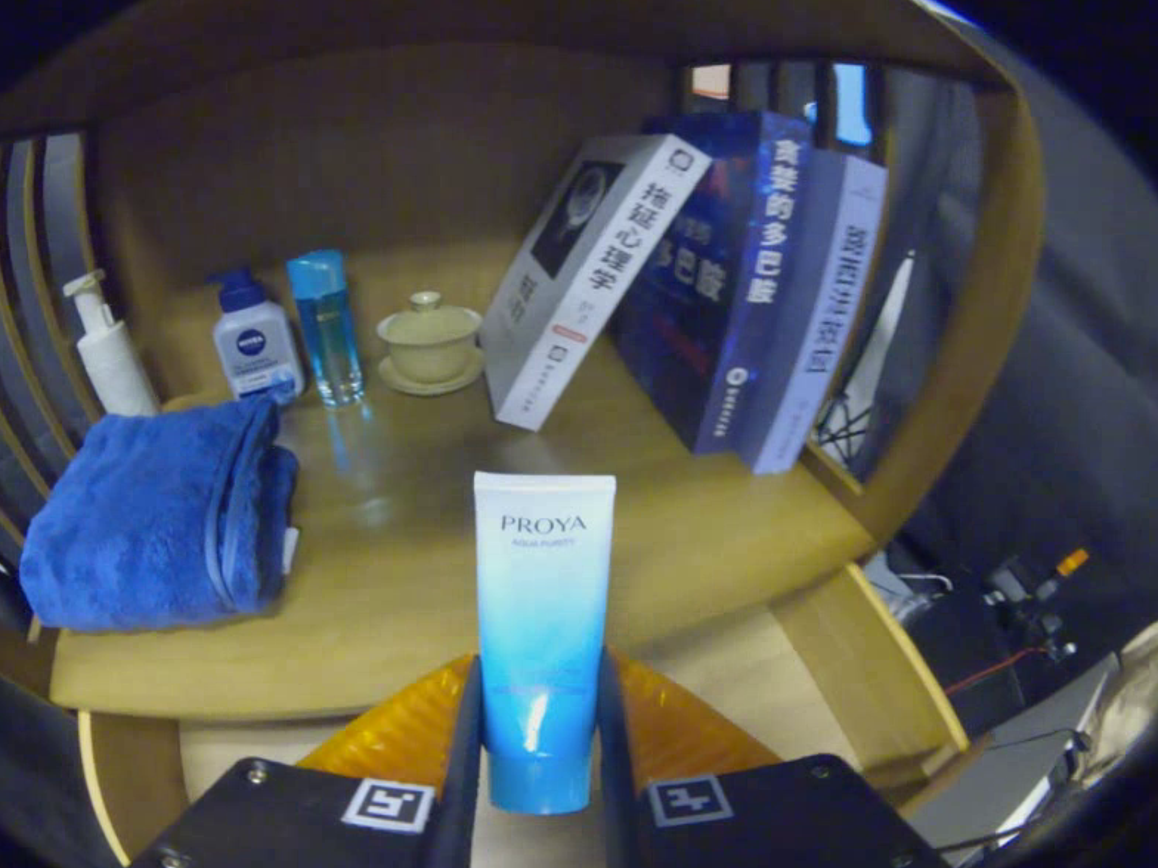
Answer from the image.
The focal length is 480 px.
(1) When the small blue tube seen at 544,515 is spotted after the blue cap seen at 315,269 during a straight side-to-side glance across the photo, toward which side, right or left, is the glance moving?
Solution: Right
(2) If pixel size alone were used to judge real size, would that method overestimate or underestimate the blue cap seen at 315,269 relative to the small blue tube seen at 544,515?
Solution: Underestimate
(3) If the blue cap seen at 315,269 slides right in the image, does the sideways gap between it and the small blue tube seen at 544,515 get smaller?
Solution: Yes
